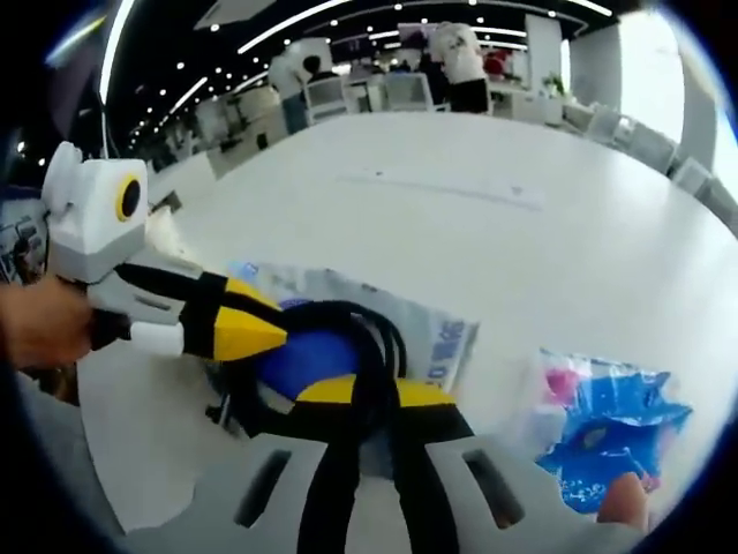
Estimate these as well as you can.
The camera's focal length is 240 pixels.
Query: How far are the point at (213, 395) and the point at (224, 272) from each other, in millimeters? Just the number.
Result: 144
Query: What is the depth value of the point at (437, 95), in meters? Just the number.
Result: 1.832
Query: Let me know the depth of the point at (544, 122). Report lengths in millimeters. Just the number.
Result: 1835
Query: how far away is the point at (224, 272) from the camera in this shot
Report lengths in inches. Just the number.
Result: 9.4
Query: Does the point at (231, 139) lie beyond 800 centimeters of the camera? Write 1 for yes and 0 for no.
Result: 0
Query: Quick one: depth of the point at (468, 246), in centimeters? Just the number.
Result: 20.8
